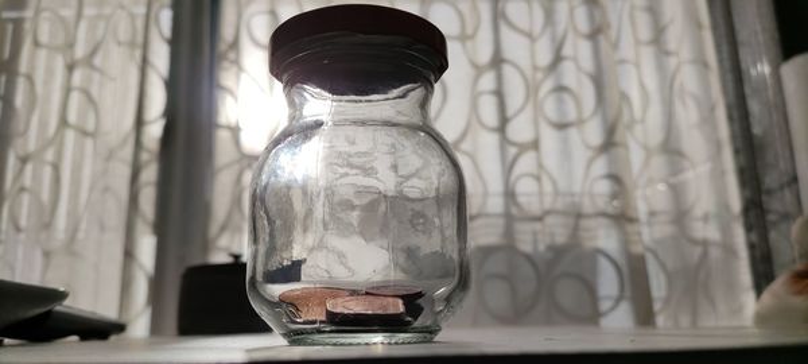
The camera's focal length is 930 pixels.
the coin @ (366, 312) longest dimension - 2.1cm
the glass jar @ (357, 186) real-world length - 9.2cm
the glass jar @ (357, 186) width across - 5.8cm
camera range to the coin @ (366, 312) - 23.0cm
